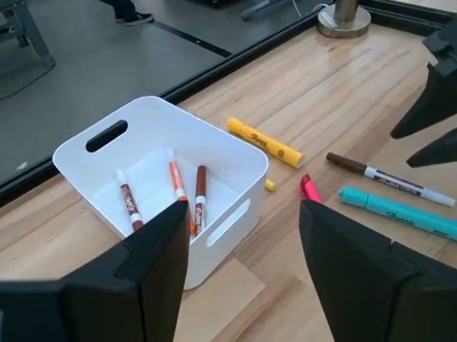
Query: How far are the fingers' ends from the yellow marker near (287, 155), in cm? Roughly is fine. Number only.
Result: 30
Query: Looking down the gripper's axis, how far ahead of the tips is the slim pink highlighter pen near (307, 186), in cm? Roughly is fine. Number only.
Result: 24
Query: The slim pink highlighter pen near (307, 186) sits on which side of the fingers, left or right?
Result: right
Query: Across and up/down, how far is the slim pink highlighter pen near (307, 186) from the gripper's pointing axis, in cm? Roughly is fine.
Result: right by 9 / down by 10
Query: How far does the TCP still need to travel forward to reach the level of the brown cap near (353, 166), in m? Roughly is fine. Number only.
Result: 0.26
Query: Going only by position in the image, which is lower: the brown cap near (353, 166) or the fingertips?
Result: the fingertips
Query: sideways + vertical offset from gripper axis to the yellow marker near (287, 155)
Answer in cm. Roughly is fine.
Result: right by 7 / down by 8
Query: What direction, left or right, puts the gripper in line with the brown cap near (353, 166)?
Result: right
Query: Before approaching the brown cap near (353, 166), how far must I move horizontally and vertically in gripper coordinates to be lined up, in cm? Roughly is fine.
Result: right by 15 / down by 8
